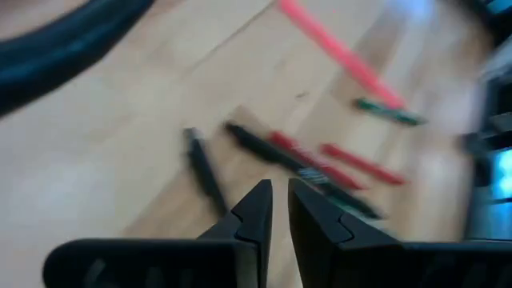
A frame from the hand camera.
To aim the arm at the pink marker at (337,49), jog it 2.8 inches to the right and 2.3 inches up.
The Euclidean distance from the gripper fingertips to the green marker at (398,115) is 8.3 inches.
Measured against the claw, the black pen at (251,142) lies left.
